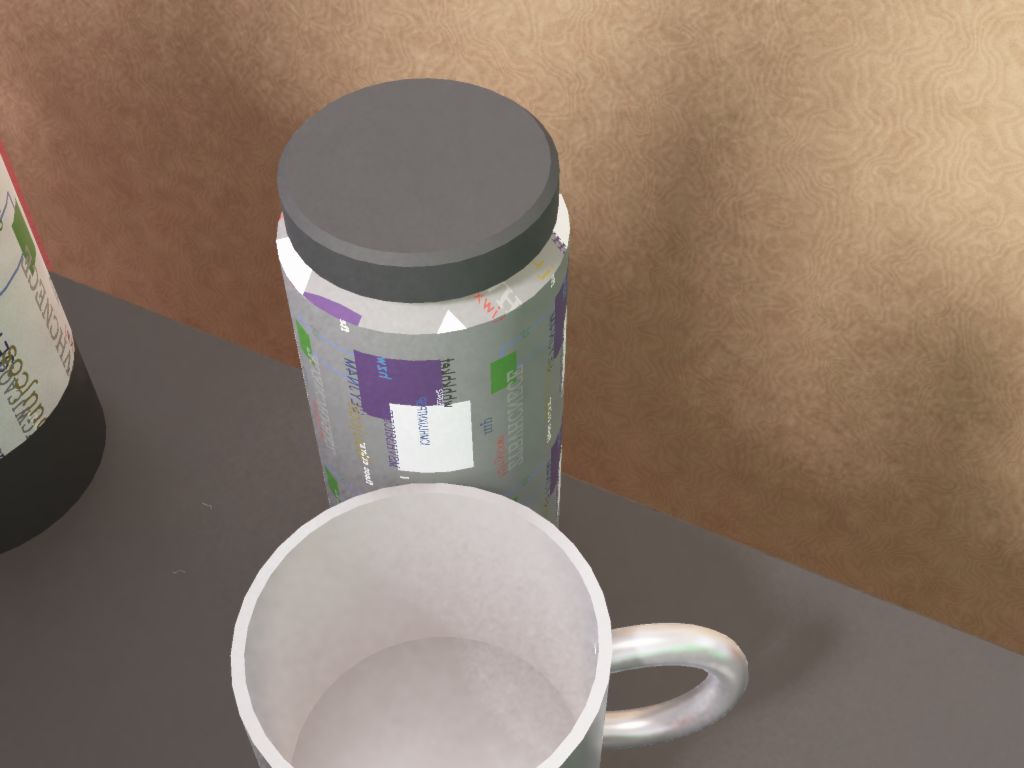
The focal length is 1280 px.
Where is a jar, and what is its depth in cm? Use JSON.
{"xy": [429, 290], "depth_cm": 27.4}
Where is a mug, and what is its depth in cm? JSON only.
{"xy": [451, 643], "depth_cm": 37.4}
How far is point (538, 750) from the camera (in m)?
0.353
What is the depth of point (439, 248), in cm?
26.8
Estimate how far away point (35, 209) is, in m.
1.156
